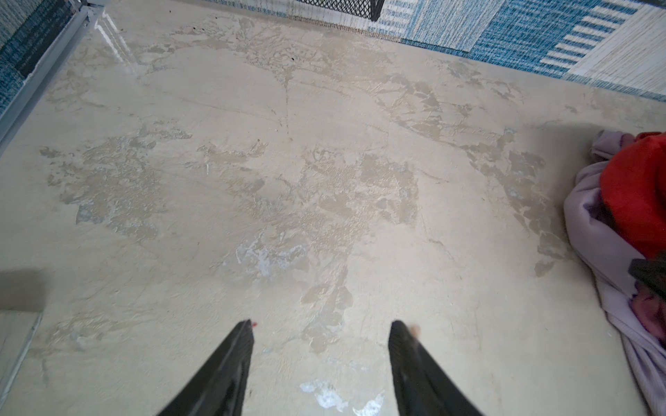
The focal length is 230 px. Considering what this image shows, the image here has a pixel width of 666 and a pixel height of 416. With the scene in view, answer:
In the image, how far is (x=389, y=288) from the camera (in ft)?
0.77

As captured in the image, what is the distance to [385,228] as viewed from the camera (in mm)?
258

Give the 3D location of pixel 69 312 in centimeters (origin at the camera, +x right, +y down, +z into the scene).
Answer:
(-19.9, 8.3, 18.5)

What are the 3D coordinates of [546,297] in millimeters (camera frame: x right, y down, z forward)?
(250, 100, 258)

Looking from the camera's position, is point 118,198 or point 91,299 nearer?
point 91,299

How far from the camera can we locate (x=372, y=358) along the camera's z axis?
20.8cm

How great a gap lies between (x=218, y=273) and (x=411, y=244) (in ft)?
0.65

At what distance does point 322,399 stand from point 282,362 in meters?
0.04

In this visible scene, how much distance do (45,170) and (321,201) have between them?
26.7 centimetres

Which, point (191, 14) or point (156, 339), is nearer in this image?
point (156, 339)

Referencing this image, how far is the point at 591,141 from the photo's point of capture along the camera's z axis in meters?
0.38

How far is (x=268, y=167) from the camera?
10.34 inches

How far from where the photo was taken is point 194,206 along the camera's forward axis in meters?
0.23

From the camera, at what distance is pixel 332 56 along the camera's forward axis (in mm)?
350

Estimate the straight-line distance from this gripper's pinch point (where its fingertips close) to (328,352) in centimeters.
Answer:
13.2

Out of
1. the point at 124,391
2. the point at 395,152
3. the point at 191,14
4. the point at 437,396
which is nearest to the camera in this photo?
the point at 437,396

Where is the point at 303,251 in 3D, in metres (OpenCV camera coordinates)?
(-0.017, 0.047, 0.233)

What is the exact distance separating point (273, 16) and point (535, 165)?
0.44 metres

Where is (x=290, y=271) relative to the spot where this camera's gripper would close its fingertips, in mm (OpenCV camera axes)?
(-29, 12, 130)

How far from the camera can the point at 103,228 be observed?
0.21 meters

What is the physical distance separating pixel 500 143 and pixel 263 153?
33.7 cm

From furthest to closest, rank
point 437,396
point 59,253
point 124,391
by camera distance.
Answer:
point 59,253 → point 124,391 → point 437,396

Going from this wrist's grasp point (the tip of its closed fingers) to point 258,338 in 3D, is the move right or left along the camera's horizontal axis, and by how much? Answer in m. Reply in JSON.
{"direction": "left", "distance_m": 0.053}

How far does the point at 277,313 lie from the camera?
8.22 inches

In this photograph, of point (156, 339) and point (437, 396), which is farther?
point (156, 339)

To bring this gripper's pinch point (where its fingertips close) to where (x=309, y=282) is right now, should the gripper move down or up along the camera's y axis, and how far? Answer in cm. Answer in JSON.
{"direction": "down", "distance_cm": 2.2}

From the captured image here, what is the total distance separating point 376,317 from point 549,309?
0.20 m
